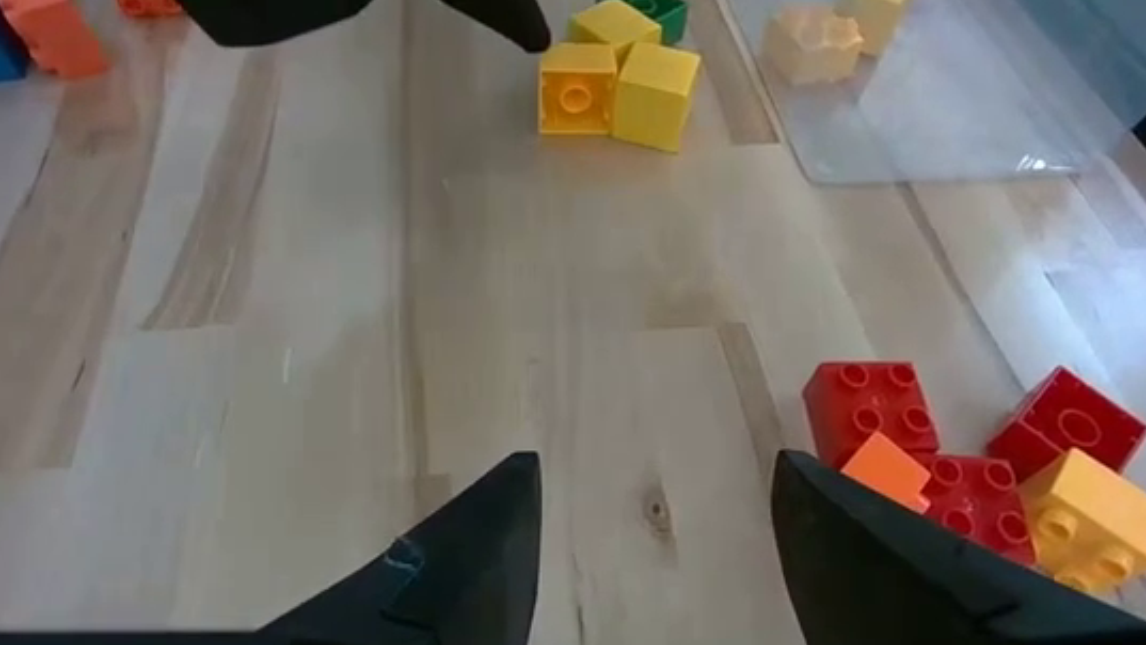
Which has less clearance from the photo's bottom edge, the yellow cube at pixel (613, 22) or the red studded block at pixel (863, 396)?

the red studded block

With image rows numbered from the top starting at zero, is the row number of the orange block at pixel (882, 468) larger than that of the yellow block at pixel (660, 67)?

yes

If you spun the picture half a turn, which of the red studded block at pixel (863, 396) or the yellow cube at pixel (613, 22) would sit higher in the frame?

the red studded block

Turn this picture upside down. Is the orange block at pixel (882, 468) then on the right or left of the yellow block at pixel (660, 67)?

left

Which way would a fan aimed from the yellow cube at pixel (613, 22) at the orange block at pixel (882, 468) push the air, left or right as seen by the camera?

right

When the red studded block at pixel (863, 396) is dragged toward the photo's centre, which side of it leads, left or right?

left

